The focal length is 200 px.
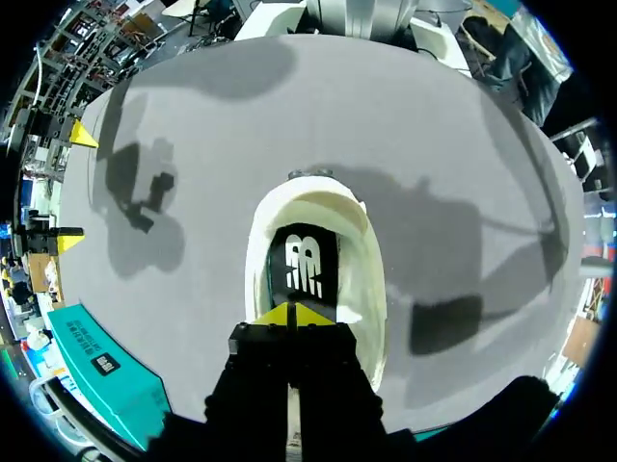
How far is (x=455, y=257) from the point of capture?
0.590 ft

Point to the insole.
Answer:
(301, 268)

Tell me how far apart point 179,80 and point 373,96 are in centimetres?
30.3

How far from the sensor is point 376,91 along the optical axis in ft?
0.618

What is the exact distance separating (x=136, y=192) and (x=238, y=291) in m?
0.221

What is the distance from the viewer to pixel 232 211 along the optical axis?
210 millimetres

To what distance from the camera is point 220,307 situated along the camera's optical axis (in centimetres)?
21.4

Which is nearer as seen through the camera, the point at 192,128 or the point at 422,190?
the point at 422,190

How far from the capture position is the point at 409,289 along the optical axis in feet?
0.615

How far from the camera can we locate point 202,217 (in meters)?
0.215

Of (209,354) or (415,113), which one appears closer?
(415,113)

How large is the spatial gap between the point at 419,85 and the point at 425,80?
0.060ft

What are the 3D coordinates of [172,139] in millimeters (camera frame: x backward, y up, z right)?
(-223, 128, -180)

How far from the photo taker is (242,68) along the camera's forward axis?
8.25 inches

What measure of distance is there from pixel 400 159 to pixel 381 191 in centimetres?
4.3

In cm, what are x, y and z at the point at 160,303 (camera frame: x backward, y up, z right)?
(-22.7, -10.5, -20.1)

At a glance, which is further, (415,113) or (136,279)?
(136,279)

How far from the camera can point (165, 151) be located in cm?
22.4
